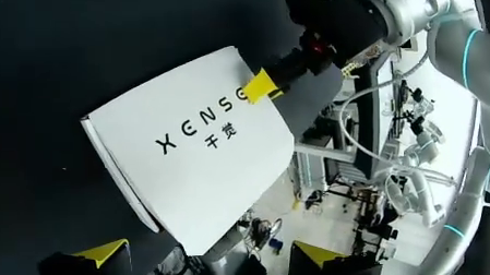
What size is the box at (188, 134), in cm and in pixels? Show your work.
True size ≈ 16.2 cm
Edges: (152, 79), (242, 214)
Size in pixels = sqrt((242 - 152)^2 + (214 - 79)^2) = 162 px
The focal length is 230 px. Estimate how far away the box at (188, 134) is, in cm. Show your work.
Depth = focal length * true size / size in pixels = 230 * 16.2 / 162 = 23.0 cm
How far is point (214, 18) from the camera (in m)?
0.279
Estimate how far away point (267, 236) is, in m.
1.815
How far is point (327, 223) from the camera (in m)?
2.978
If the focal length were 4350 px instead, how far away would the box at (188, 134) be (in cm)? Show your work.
Depth = focal length * true size / size in pixels = 4350 * 16.2 / 162 = 435.0 cm
